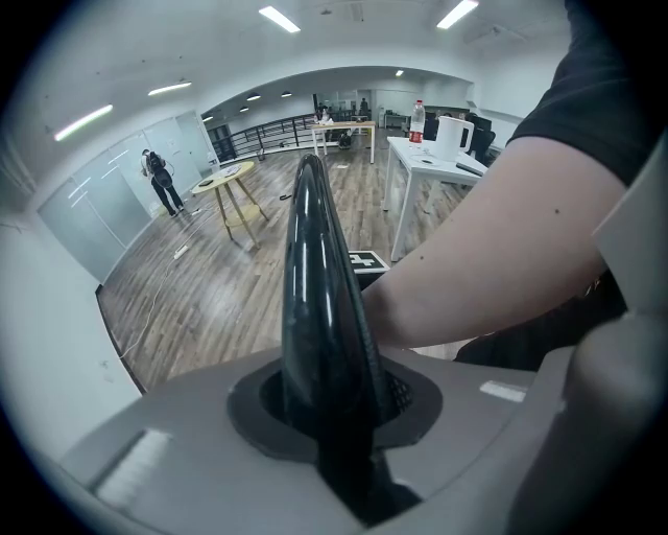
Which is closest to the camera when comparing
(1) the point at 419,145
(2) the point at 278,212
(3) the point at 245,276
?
(1) the point at 419,145

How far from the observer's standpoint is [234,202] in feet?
3.830

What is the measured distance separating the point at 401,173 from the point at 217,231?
287.1 cm

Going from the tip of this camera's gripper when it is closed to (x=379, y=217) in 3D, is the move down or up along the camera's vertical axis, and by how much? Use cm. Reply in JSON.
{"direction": "up", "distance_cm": 52.6}

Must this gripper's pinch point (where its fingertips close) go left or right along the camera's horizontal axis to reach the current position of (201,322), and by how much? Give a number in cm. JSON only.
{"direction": "left", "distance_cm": 105.2}

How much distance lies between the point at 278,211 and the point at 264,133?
3.971 m

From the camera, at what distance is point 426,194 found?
1771 mm

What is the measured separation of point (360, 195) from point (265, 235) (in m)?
1.242

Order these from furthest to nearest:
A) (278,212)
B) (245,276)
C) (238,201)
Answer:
(238,201) > (278,212) > (245,276)

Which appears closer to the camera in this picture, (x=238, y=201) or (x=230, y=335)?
(x=230, y=335)

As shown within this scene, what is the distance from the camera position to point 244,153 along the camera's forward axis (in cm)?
421.8

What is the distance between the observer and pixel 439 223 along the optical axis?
4.638ft

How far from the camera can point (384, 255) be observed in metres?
1.255

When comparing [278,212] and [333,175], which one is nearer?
[278,212]

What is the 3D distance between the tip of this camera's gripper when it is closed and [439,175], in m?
0.816

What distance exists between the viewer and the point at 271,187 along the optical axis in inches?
93.91

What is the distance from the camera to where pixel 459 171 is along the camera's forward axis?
557 mm

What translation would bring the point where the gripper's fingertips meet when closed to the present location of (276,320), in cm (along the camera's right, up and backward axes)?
(-39.1, -33.6, -89.6)

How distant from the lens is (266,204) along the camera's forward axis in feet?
6.644

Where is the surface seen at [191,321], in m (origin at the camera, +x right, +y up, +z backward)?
(-1.175, -0.487, -1.015)

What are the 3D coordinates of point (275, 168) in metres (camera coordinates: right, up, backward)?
(-1.259, 2.073, -3.059)

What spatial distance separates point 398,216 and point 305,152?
3.608m

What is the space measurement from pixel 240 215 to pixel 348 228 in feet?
3.272

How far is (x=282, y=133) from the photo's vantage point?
12.074 feet

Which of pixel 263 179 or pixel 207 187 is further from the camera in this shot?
pixel 263 179

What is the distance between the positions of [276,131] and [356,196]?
13.320 ft

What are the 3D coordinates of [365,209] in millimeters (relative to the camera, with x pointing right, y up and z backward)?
(373, 600, -1695)
